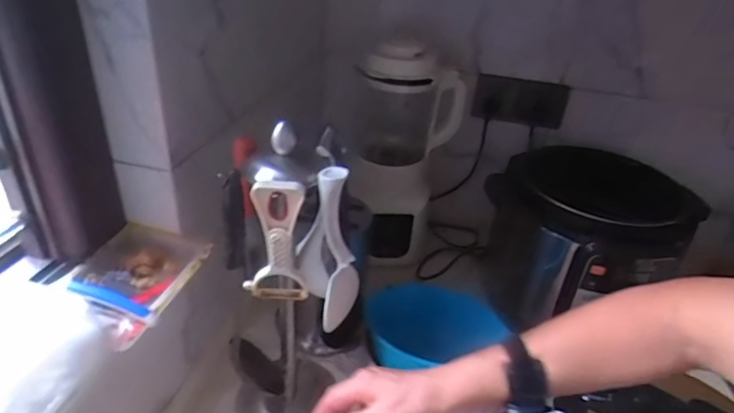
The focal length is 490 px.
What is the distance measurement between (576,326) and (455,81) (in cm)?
57.0

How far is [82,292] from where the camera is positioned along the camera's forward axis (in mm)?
474

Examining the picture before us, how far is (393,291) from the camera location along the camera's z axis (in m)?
0.764

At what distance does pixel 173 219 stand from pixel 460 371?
37.3 cm

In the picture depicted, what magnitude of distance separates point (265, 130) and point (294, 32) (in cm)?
21.0

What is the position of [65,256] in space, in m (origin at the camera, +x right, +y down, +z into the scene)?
(-0.322, 0.054, 0.528)

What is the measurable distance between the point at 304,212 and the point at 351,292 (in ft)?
0.670

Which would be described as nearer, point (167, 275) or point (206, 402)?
point (167, 275)

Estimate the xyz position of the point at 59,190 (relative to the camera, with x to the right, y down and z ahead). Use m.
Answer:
(-0.309, -0.016, 0.496)

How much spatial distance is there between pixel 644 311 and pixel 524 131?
0.658 m

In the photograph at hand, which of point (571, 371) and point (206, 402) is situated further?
point (206, 402)

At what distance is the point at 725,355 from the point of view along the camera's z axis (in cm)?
38.5

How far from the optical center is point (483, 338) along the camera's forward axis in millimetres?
742

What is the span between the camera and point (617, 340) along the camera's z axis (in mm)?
430

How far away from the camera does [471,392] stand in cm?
45.4

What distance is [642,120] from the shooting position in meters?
0.979

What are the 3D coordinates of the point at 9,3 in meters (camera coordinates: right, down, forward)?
(-0.296, -0.168, 0.409)

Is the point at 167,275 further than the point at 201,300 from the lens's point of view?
No

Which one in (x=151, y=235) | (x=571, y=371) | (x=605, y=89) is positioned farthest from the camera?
(x=605, y=89)

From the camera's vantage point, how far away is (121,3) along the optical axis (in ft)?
1.525

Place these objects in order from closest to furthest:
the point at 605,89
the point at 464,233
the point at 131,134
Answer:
1. the point at 131,134
2. the point at 605,89
3. the point at 464,233

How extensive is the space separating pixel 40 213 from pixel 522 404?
50.5 centimetres

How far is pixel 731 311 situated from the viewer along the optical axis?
381 millimetres
